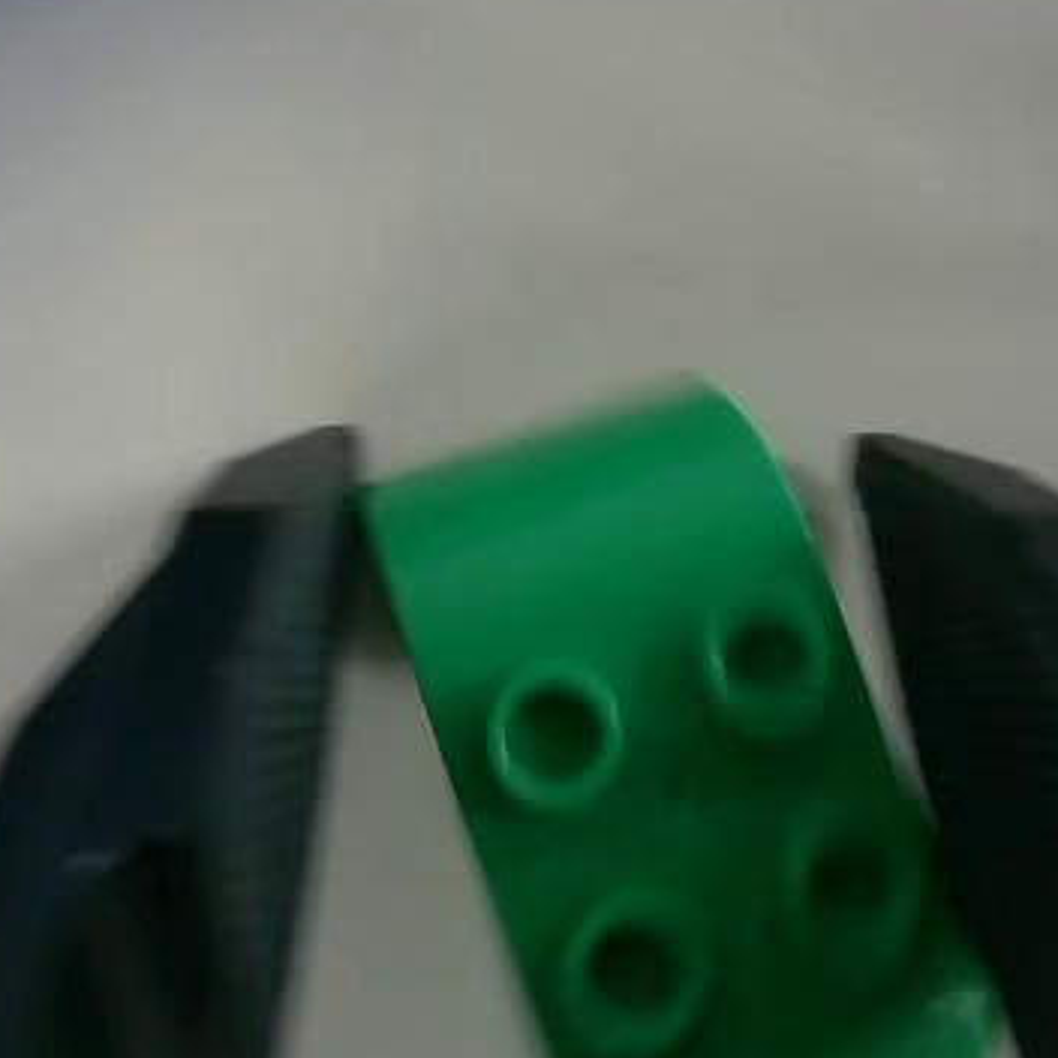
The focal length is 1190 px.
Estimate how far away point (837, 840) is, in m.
0.080
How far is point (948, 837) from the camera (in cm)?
7.9
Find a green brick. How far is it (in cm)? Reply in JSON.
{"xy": [668, 701], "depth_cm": 8.3}
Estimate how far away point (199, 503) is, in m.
0.083
